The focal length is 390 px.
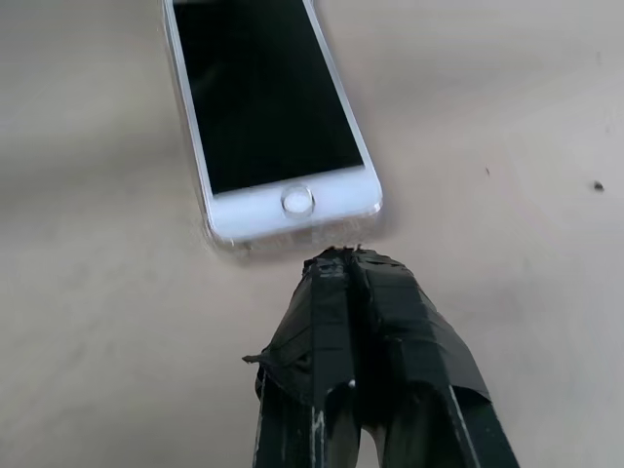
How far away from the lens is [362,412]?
2.41 inches

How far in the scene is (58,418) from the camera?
0.109m

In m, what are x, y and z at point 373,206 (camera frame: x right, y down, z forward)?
(0.023, -0.009, 0.131)

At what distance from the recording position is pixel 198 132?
134 millimetres

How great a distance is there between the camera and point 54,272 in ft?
0.403

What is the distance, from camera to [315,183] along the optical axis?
13.1 cm

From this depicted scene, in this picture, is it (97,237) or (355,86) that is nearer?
(97,237)

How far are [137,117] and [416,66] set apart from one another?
0.114 meters

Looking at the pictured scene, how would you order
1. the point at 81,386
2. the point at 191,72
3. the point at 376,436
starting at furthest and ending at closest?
the point at 191,72
the point at 81,386
the point at 376,436

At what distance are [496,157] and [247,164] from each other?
0.096m

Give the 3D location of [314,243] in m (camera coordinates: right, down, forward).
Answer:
(0.003, 0.003, 0.132)

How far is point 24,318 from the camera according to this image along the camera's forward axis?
0.117m

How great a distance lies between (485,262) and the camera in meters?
0.134

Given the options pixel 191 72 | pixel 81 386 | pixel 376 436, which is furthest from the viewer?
pixel 191 72

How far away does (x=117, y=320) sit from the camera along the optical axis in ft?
0.391

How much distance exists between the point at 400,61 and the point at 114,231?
0.426ft

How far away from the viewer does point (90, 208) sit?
0.131 meters

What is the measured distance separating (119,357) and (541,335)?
13.5cm

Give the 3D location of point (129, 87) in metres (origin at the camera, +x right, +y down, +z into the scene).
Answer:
(-0.068, -0.056, 0.146)

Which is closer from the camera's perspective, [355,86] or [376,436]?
[376,436]

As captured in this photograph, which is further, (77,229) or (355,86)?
(355,86)

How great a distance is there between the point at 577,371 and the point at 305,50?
0.492 ft
